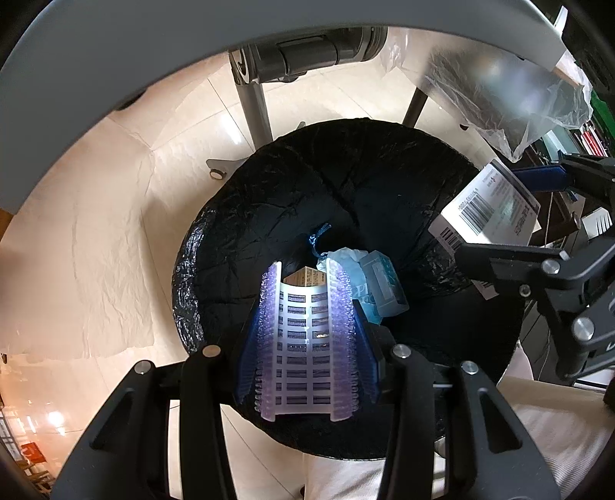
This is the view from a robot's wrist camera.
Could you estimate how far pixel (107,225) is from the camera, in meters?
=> around 0.310 m
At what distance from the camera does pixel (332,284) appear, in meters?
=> around 0.102 m
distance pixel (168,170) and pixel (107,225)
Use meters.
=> around 0.775 m
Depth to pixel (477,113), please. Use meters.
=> around 0.320 m
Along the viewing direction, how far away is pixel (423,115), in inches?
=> around 39.1 in
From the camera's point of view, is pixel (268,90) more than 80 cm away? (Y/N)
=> Y
